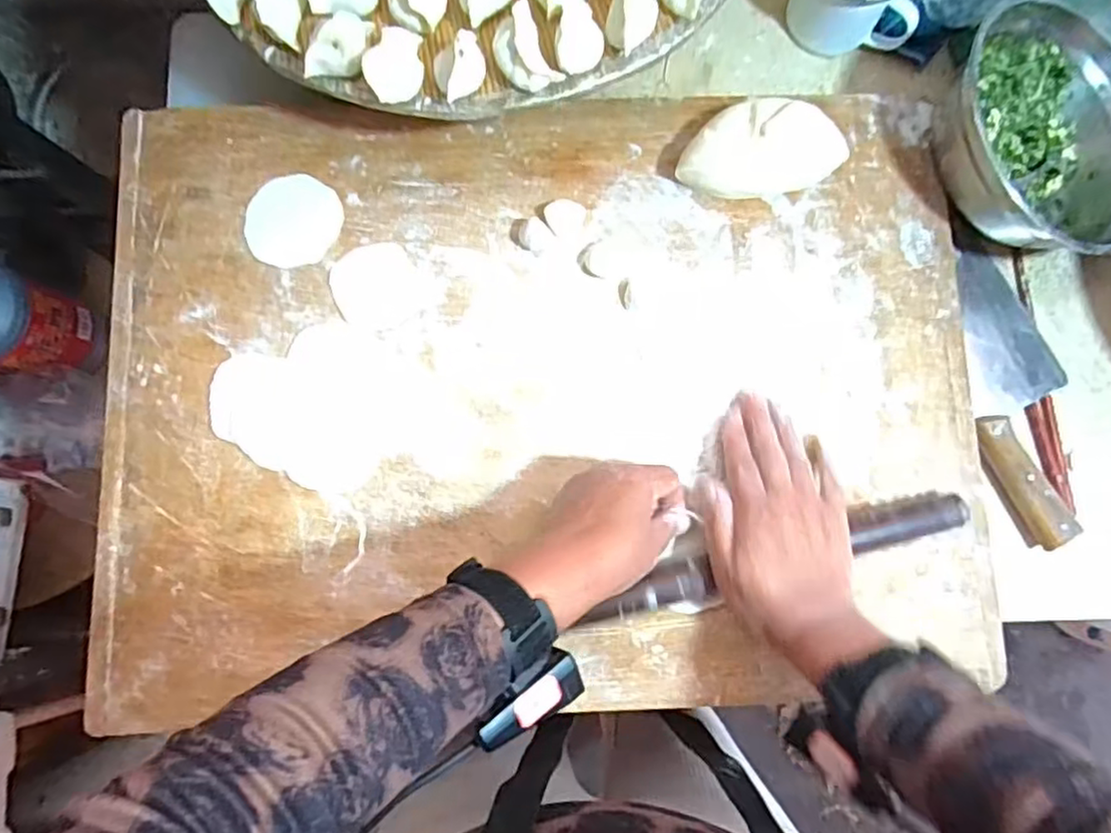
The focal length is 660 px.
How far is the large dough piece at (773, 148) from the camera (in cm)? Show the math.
Opposite edges: (680, 156), (849, 156)
Physical span ≈ 13.6 cm
Span in pixels = 849 − 680 = 169 px
Depth = focal length × physical span / span in pixels = 660 × 13.6 / 169 = 53.1 cm
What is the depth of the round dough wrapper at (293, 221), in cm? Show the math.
Opposite edges: (244, 220), (344, 220)
Physical span ≈ 8.1 cm
Span in pixels = 344 − 244 = 100 px
Depth = focal length × physical span / span in pixels = 660 × 8.1 / 100 = 53.5 cm
